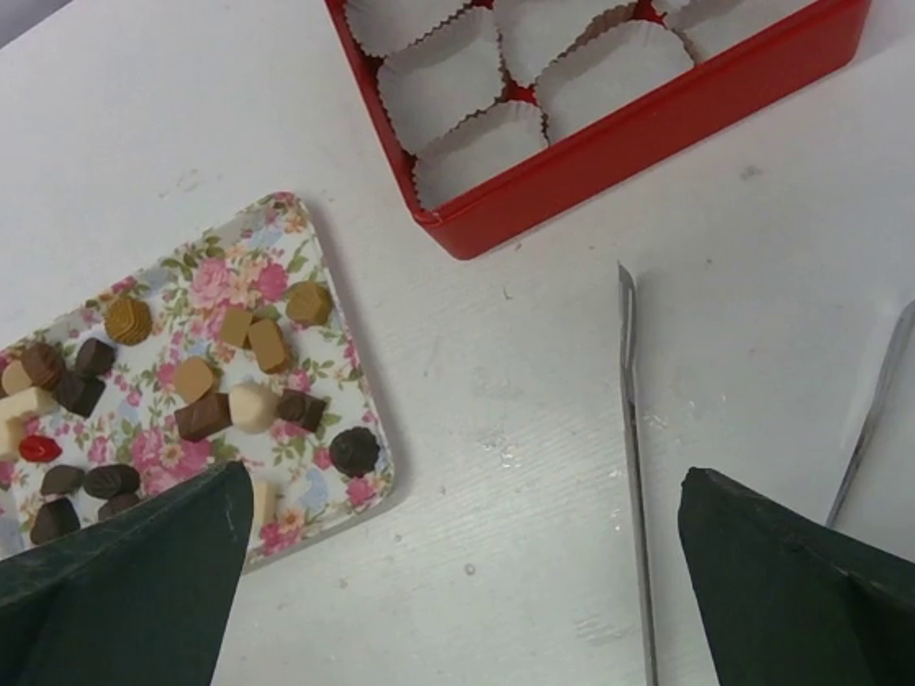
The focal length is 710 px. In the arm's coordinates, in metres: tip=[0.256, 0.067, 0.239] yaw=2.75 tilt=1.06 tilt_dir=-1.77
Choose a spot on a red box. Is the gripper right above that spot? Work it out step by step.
Red box: at (802, 48)
Where the gripper would land: (611, 494)
Error right in the image ≈ 0.103 m
Error up in the image ≈ 0.215 m
Image right, in the arm's axes = (cos(yaw), sin(yaw)) = (cos(2.75), sin(2.75)) = (-0.924, 0.382)
Image up, in the arm's axes = (-sin(yaw), cos(yaw)) = (-0.382, -0.924)
Move = error right × image right + error up × image up = 0.103 × (-0.924, 0.382) + 0.215 × (-0.382, -0.924) = (-0.177, -0.159) m
Target = tip + move = (0.256, 0.067) + (-0.177, -0.159) = (0.079, -0.092) m
Length of the move = √((-0.177)² + (-0.159)²) = 0.238 m
Lined up (within 0.02 m)? 0.238 ≥ 0.02, so no
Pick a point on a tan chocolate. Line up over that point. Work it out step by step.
Tan chocolate: at (267, 339)
Where the gripper would land: (611, 494)
Error right in the image ≈ -0.204 m
Error up in the image ≈ 0.093 m
Image right, in the arm's axes = (cos(yaw), sin(yaw)) = (cos(2.75), sin(2.75)) = (-0.924, 0.382)
Image up, in the arm's axes = (-sin(yaw), cos(yaw)) = (-0.382, -0.924)
Move = error right × image right + error up × image up = -0.204 × (-0.924, 0.382) + 0.093 × (-0.382, -0.924) = (0.153, -0.164) m
Target = tip + move = (0.256, 0.067) + (0.153, -0.164) = (0.409, -0.097) m
Length of the move = √(0.153² + (-0.164)²) = 0.224 m
Lined up to begin with (within 0.02 m)? 0.224 ≥ 0.02, so no
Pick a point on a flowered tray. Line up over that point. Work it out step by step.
Flowered tray: at (259, 254)
Where the gripper would land: (611, 494)
Error right in the image ≈ -0.225 m
Error up in the image ≈ 0.156 m
Image right, in the arm's axes = (cos(yaw), sin(yaw)) = (cos(2.75), sin(2.75)) = (-0.924, 0.382)
Image up, in the arm's axes = (-sin(yaw), cos(yaw)) = (-0.382, -0.924)
Move = error right × image right + error up × image up = -0.225 × (-0.924, 0.382) + 0.156 × (-0.382, -0.924) = (0.148, -0.230) m
Target = tip + move = (0.256, 0.067) + (0.148, -0.230) = (0.404, -0.163) m
Length of the move = √(0.148² + (-0.230)²) = 0.274 m
Lined up to begin with (within 0.02 m)? 0.274 ≥ 0.02, so no
